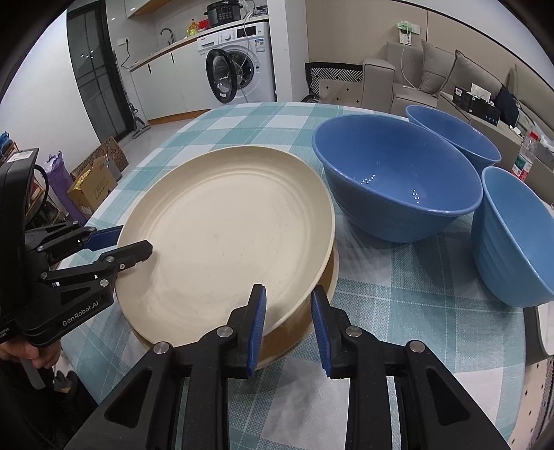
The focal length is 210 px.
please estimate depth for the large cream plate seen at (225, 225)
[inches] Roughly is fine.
Depth: 7 in.
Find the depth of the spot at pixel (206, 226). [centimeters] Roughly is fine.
Close to 19 cm.
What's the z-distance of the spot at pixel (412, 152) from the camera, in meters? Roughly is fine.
0.21 m.
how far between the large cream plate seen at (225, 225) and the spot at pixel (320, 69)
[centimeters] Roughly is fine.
Around 203 cm, point to point.
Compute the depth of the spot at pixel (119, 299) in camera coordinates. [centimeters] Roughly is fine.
Maybe 12 cm.
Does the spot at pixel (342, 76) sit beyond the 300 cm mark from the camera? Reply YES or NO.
NO.
